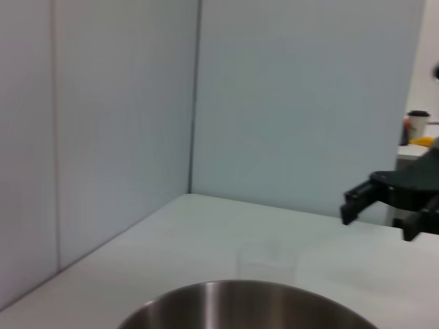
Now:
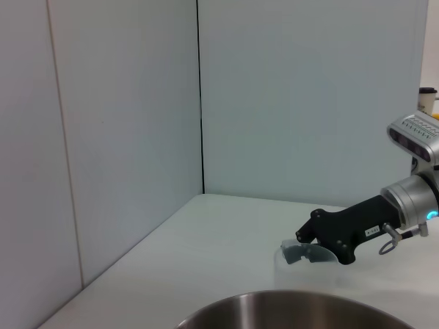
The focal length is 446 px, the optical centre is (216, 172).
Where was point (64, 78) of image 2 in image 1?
[57, 65]
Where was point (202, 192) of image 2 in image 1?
[188, 192]
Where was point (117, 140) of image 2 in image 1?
[104, 132]
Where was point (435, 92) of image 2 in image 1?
[428, 115]
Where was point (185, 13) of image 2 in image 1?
[182, 16]
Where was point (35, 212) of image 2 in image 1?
[17, 192]
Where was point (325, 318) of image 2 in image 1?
[285, 310]
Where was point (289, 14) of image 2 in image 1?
[283, 24]
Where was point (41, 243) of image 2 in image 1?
[20, 223]
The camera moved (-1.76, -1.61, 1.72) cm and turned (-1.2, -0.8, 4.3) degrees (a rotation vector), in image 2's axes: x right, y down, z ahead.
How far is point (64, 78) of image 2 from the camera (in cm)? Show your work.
In image 1: (57, 65)
Lens distortion: small
Without the rotation = (57, 65) rotated by (1.2, 0.8, -4.3) degrees = (55, 68)
Parallax in y = 68 - 78 = -10 px
Pixels from centre = 68 - 172 = -104 px
Depth = (focal length * move down - pixels from centre * move ahead) / parallax = (446 * (-1.61) - (-104) * 1.72) / (-10) = (-718.06 - (-178.88)) / (-10) = -539.18 / (-10) = 53.9 cm
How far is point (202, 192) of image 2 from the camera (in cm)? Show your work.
In image 1: (188, 192)
Lens distortion: small
Without the rotation = (188, 192) rotated by (1.2, 0.8, -4.3) degrees = (195, 184)
Parallax in y = 184 - 192 = -8 px, too small to triangulate
Depth by eye: about 98.1 cm
